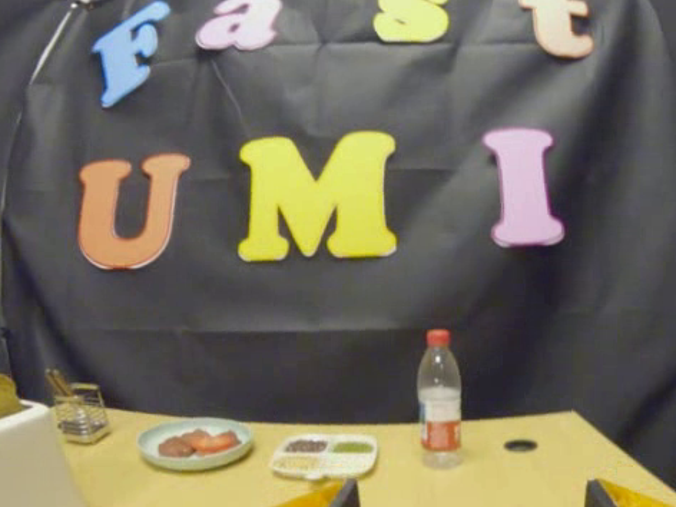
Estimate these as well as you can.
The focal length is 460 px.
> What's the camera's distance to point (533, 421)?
72.2 centimetres
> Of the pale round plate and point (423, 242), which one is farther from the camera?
Point (423, 242)
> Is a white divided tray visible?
Yes
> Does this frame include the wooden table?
Yes
